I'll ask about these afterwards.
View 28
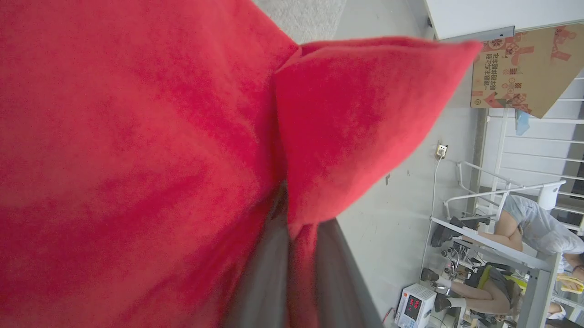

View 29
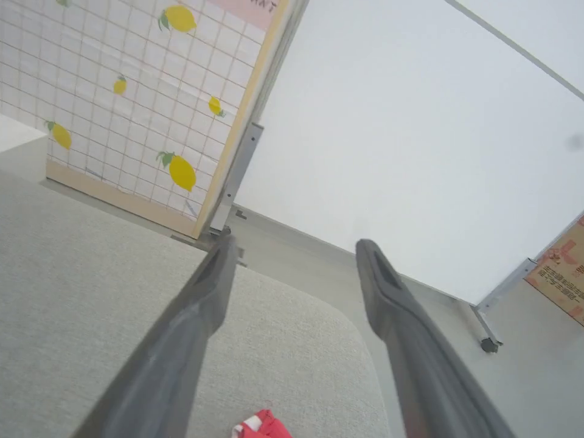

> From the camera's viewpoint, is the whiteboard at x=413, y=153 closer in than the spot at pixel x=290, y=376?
no
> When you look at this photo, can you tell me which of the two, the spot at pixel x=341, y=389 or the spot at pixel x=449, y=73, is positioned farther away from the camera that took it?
the spot at pixel x=449, y=73
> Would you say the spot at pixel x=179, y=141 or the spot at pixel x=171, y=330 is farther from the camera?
The spot at pixel x=179, y=141, I'd say.
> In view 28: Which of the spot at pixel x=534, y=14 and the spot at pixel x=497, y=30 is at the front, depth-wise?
The spot at pixel x=534, y=14 is closer.
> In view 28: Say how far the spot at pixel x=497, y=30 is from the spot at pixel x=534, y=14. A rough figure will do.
Best guess: 139 millimeters.
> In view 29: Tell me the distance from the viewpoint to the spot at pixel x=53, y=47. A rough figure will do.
688 millimeters, roughly.
